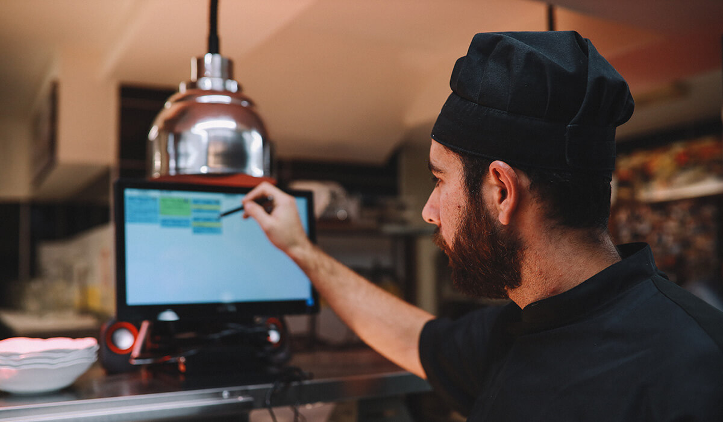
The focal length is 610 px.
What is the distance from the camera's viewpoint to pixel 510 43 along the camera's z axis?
798 millimetres

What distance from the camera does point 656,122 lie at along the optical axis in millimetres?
4629

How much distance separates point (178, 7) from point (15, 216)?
3.34 meters

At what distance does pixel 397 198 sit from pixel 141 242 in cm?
373

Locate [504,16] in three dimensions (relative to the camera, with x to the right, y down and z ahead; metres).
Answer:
(0.68, -0.92, 2.86)

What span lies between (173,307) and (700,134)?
4.44 metres

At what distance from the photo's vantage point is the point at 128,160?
3.51m

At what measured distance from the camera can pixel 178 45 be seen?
2.89 m

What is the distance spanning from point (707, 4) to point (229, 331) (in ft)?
5.50

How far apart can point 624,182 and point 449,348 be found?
4376mm

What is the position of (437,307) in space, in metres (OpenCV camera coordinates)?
(0.59, 0.75, 4.69)

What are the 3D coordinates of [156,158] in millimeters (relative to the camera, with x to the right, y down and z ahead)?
(-397, -102, 1173)

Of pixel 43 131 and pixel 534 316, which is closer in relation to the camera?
pixel 534 316

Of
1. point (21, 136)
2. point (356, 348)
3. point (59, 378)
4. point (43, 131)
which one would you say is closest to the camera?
point (59, 378)

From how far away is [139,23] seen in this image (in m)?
2.67

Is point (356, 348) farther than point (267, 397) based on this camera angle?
Yes

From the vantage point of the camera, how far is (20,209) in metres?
4.94

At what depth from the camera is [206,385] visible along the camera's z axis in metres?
1.10

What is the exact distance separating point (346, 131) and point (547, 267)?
3510 mm

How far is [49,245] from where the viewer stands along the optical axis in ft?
16.3

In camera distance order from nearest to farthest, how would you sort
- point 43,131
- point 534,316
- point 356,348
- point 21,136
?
point 534,316
point 356,348
point 43,131
point 21,136

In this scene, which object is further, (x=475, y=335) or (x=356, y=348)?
(x=356, y=348)

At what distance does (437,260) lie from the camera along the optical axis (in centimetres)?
483
